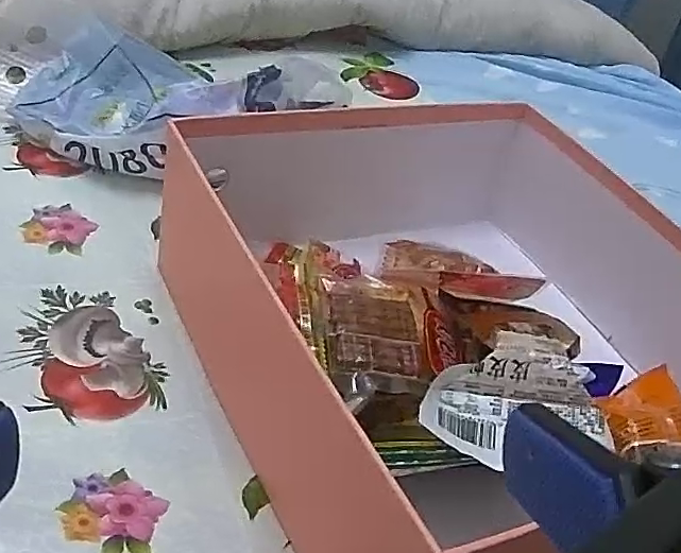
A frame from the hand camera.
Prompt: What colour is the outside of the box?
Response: Salmon pink

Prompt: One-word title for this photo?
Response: Snacks

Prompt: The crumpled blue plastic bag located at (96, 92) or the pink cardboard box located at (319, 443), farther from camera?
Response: The crumpled blue plastic bag.

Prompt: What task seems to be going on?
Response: Moving small packets into or out of a box

